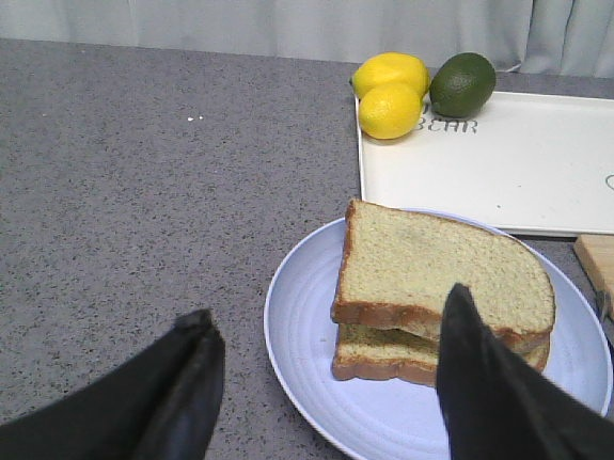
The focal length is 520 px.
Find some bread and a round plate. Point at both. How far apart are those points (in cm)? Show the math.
Bread: pixel (404, 258), depth ≈ 34.8 cm
Round plate: pixel (386, 424), depth ≈ 32.1 cm
Gap in the image plane ≈ 10.0 cm
Depth gap = 34.8 - 32.1 = 2.7 cm
Distance = √(gap in the image plane² + depth gap²) = √(10.0² + 2.7²) = 10.4 cm
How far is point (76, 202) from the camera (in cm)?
45.0
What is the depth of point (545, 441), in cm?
7.4
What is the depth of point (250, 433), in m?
0.307
